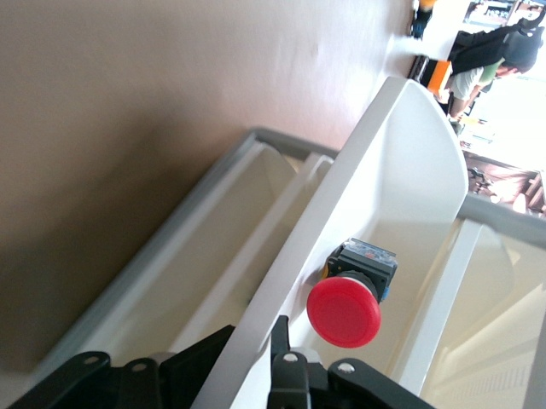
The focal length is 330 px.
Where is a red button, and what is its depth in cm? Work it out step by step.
Pixel: (344, 313)
Opposite edges: (307, 312), (380, 312)
Apparent size = 380 - 307 = 73 px
Real size ≈ 3.8 cm
Depth = focal length × real size / apparent size = 330 × 3.8 / 73 = 17.2 cm
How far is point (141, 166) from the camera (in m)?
0.235
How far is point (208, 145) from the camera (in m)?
0.288
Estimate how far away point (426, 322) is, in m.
0.211
